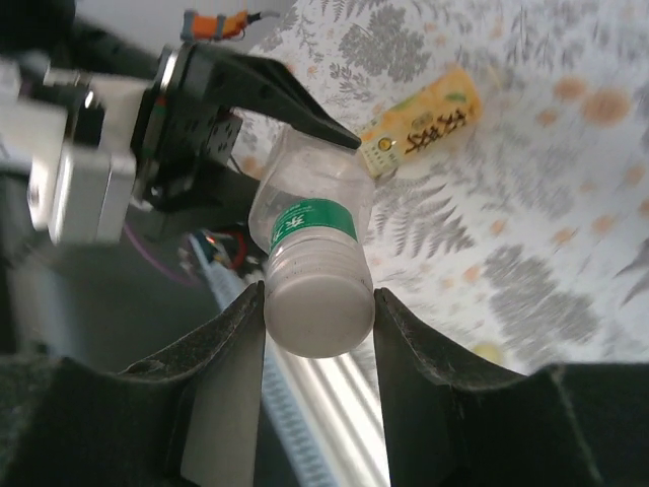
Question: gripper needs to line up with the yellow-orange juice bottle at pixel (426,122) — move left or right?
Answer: Right.

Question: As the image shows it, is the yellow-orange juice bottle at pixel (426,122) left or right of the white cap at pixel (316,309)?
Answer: Right.

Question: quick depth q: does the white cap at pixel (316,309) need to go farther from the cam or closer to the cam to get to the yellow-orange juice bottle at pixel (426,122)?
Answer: Farther.

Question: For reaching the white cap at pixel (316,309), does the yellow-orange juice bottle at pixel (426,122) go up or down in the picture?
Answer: Down.

